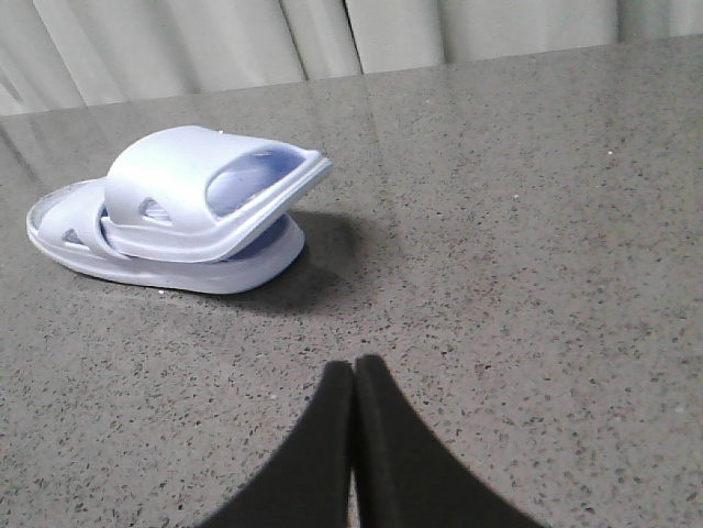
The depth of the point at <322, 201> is 41.7 cm.
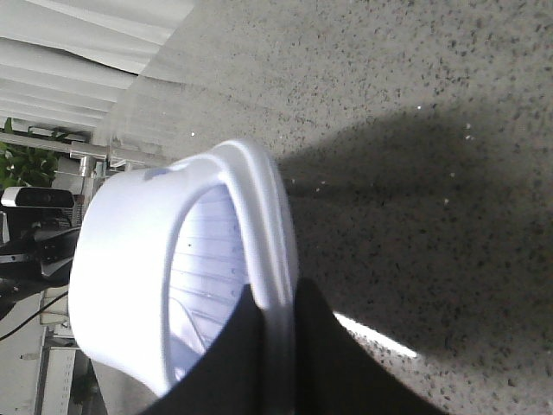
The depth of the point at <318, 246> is 25.3 cm.
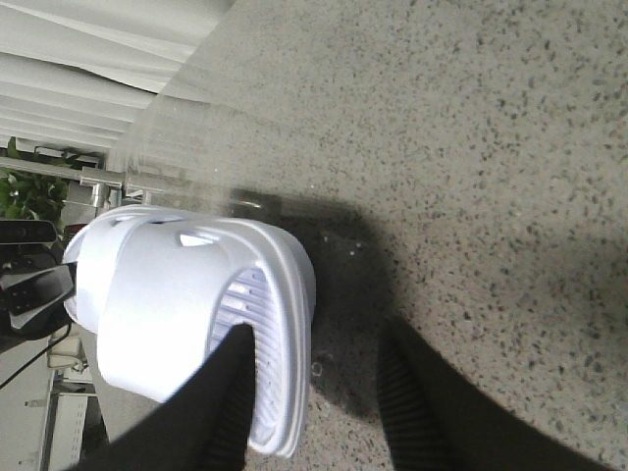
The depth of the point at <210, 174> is 52.3 cm.
